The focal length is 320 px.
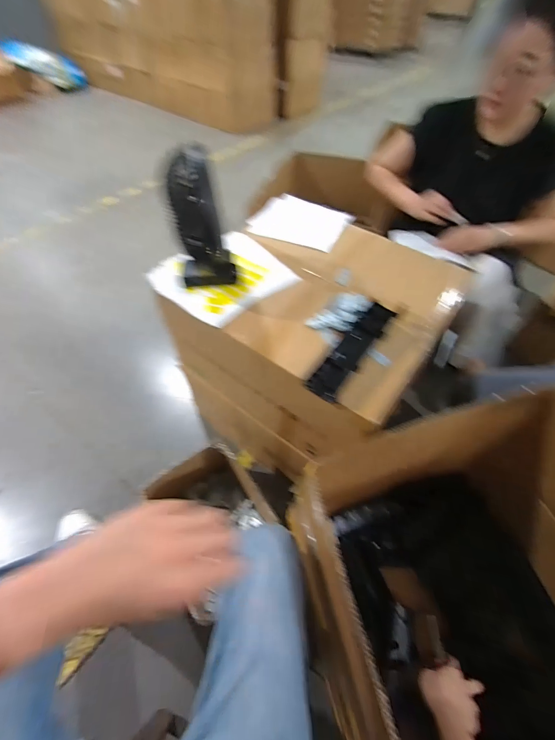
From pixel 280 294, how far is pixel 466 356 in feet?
2.40

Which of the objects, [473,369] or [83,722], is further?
[473,369]

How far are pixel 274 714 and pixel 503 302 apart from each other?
3.363 feet

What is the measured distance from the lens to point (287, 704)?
367 mm

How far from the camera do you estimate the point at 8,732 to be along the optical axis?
35.1 centimetres

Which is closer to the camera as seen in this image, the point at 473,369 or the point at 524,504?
the point at 524,504

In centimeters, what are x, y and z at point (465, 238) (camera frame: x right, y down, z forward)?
(54.5, -38.2, 93.5)

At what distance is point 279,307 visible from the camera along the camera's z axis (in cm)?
67.7

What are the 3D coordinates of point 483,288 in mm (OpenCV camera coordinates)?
(599, -236, 936)

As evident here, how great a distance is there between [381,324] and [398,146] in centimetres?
76.4

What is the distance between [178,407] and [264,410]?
3.227 ft

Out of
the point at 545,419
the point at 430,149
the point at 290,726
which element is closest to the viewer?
the point at 290,726

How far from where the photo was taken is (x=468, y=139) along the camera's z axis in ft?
2.89

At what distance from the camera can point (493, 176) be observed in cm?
90.5

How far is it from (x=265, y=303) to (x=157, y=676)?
33.65 inches

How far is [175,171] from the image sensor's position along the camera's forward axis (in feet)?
1.75

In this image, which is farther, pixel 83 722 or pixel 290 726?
pixel 83 722

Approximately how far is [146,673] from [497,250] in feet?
5.09

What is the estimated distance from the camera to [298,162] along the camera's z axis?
4.289ft

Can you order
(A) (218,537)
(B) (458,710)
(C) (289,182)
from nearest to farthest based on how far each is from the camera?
(A) (218,537) < (B) (458,710) < (C) (289,182)

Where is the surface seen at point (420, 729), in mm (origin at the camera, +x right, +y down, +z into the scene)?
(279, 704, 630)

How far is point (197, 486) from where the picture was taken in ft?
3.03

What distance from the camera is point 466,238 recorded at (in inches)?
36.79
